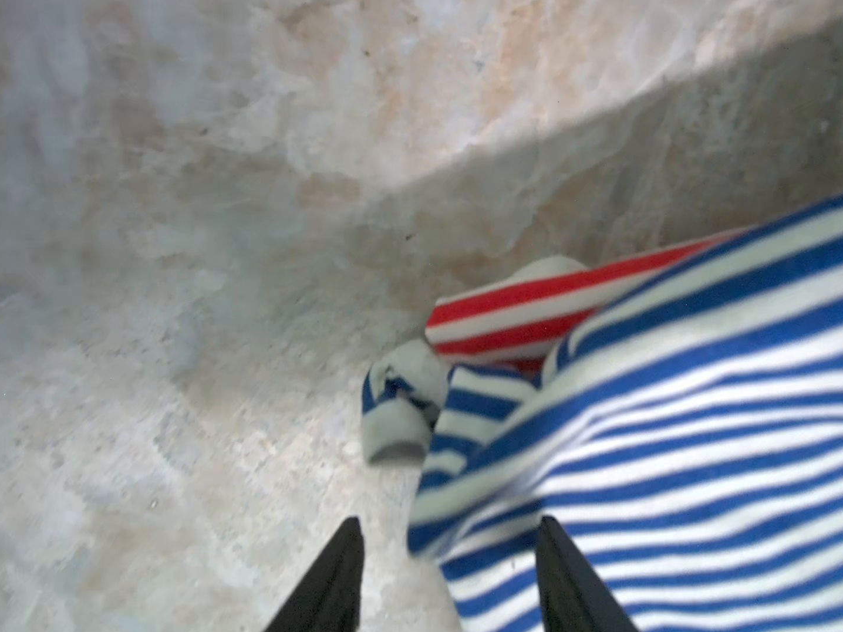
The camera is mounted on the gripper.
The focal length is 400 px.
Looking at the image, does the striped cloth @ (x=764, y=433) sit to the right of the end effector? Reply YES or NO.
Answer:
YES.
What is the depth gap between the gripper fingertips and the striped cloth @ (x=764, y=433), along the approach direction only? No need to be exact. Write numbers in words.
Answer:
One centimetre.
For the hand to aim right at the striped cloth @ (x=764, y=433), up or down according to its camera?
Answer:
Up.
